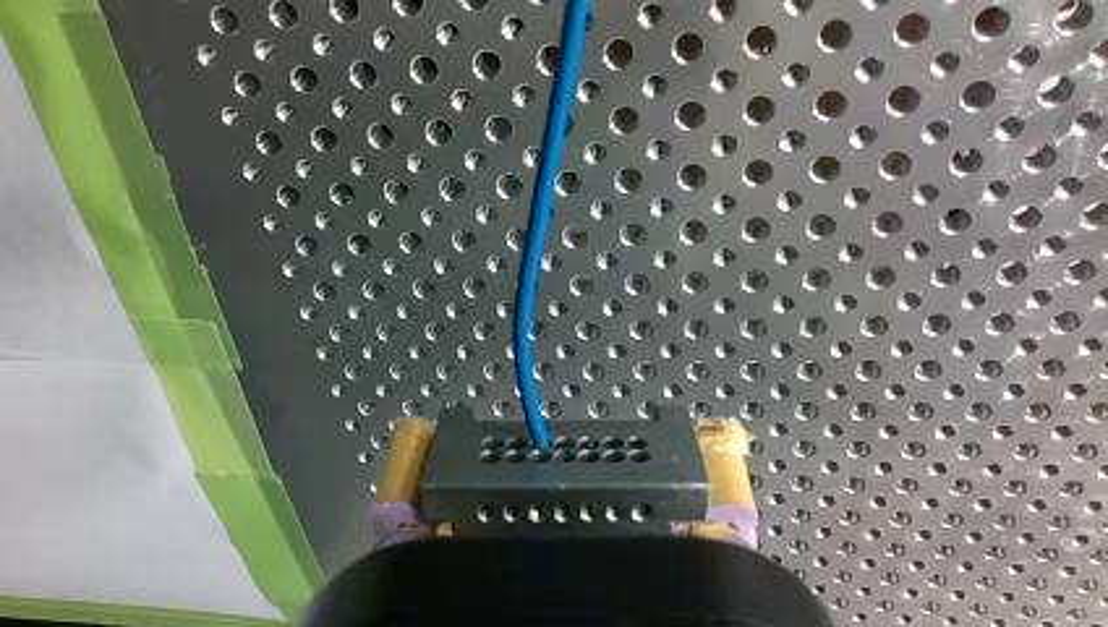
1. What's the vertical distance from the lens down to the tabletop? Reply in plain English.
The camera is at 9.2 inches.
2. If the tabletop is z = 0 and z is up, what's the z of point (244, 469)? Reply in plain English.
It's 0.0 inches up.
